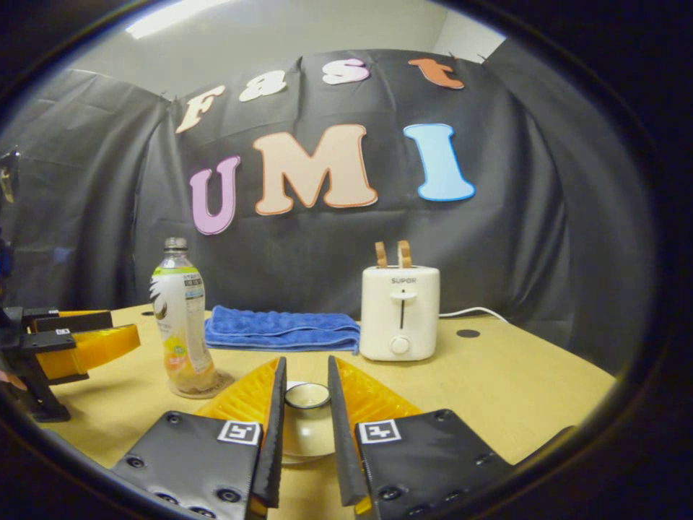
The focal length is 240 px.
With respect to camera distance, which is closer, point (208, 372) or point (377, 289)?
point (208, 372)

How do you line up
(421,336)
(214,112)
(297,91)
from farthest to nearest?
(214,112), (297,91), (421,336)

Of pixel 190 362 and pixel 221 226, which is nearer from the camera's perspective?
pixel 190 362

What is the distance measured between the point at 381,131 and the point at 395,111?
12.1cm

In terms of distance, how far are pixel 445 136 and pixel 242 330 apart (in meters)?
0.848

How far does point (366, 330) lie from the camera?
14.97 inches

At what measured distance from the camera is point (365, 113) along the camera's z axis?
643 millimetres

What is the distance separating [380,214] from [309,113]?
0.490 meters

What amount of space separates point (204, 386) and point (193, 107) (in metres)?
1.401

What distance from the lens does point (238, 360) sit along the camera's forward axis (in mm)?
332

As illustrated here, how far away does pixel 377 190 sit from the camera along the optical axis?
2.174ft

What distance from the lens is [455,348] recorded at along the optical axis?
0.398 metres

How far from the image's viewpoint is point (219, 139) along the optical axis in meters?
0.718

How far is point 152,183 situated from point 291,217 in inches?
29.03

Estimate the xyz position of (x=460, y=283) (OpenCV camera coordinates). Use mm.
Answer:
(336, 74, 617)

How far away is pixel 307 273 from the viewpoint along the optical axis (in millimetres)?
700

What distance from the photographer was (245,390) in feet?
0.276

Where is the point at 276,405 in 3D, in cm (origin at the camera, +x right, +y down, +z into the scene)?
(-2.7, 7.0, 7.6)

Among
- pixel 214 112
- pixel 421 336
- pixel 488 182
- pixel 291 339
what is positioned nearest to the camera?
pixel 421 336

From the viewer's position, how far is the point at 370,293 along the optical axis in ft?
1.242

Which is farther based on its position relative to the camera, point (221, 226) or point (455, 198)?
point (221, 226)

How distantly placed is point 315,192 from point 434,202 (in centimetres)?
36.1

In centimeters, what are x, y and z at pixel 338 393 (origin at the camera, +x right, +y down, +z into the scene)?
(-0.1, 6.9, 8.9)
